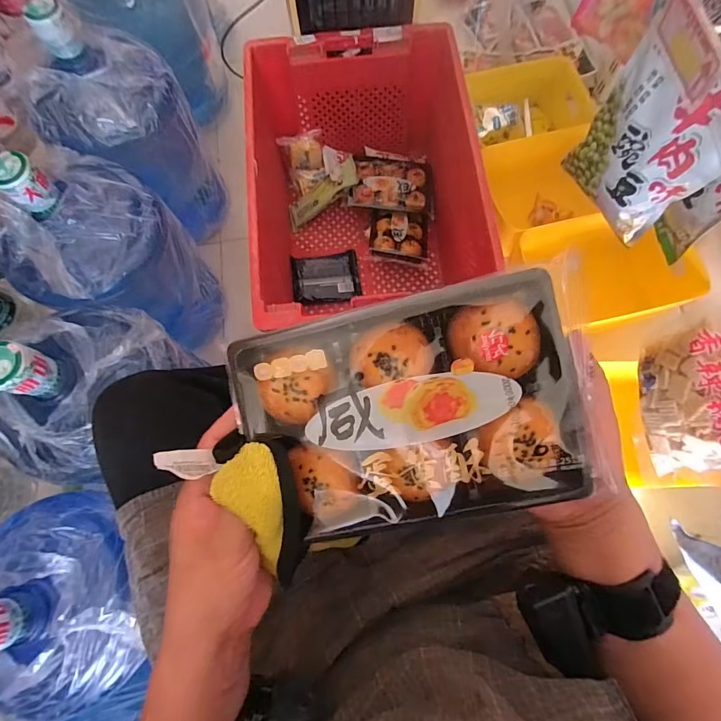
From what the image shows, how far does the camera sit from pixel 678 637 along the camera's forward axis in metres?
0.266

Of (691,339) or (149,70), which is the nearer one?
(691,339)

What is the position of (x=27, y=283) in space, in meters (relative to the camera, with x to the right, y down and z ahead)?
(-0.524, -0.121, 0.649)

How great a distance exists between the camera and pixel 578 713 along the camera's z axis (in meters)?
0.212

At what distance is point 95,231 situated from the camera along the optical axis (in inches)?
24.61

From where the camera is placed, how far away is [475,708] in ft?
0.689

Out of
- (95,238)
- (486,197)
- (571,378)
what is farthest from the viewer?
(486,197)

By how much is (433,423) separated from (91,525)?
53.0cm

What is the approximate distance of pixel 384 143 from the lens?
3.479 ft

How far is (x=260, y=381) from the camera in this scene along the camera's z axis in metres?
0.265

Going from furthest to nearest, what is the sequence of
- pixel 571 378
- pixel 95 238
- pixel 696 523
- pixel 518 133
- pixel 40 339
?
pixel 518 133
pixel 696 523
pixel 95 238
pixel 40 339
pixel 571 378

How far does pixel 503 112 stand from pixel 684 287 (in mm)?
525

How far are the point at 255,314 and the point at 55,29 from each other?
52.7cm

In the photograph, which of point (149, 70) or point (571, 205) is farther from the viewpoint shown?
point (571, 205)

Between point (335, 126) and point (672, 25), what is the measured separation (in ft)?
2.511

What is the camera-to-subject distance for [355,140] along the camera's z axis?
3.429ft

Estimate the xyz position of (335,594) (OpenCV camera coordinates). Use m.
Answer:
(-0.024, 0.218, 0.384)

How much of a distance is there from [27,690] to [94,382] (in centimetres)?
35.9

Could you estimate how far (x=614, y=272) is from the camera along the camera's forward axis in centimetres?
91.1

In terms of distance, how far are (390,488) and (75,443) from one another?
1.660 ft

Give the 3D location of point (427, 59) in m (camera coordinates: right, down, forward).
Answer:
(0.141, -0.632, 0.866)

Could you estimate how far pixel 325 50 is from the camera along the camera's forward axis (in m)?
0.838

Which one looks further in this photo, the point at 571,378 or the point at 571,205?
the point at 571,205
